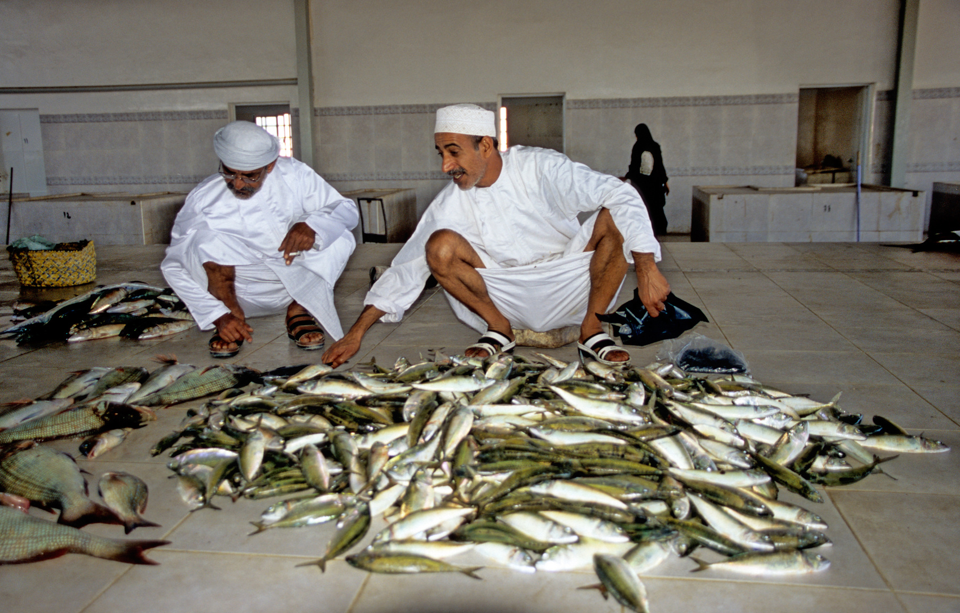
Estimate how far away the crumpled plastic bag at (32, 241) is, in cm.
531.6
